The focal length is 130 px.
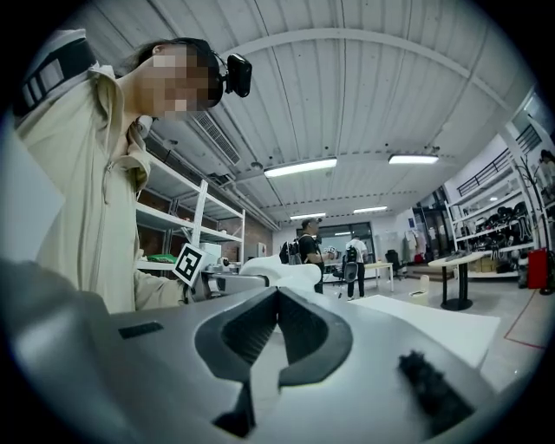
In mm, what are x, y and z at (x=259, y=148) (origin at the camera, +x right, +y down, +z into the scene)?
(-316, -1207, 2039)

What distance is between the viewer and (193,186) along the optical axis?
1.257 meters

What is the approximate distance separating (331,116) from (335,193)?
2394 mm

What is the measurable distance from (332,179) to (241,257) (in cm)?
263.6

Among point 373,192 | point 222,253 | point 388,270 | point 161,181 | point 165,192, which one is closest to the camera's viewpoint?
point 161,181

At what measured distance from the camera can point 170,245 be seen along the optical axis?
4.528ft

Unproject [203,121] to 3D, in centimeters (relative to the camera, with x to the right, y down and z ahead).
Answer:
(-91.6, -120.3, 125.0)

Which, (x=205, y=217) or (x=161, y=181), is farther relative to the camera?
(x=205, y=217)

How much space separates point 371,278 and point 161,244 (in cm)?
637.3

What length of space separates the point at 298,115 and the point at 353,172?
1.849 m

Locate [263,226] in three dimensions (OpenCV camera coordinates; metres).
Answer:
(-0.541, 0.229, 4.604)

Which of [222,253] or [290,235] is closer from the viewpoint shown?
[222,253]

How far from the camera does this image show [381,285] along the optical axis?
3.222 meters

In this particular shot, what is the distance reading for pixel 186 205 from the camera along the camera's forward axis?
5.505 feet

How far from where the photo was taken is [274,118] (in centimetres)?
152.5

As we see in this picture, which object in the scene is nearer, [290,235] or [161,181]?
[161,181]

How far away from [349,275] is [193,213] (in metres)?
3.423

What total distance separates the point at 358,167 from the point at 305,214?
7.630 feet

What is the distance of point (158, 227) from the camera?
1257mm

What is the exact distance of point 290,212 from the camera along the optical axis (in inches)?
175.98

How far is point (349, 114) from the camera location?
4.621 feet

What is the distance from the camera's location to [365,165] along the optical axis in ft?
7.817

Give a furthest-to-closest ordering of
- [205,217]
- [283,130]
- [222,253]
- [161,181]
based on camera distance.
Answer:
[222,253] > [205,217] > [283,130] > [161,181]
